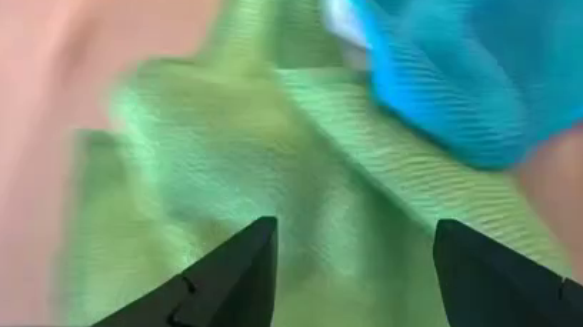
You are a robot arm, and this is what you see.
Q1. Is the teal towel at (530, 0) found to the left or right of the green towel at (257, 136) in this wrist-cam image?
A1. right

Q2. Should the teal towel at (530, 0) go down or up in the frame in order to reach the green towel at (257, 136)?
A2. down

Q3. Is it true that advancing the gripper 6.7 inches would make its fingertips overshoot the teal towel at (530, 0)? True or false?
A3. true

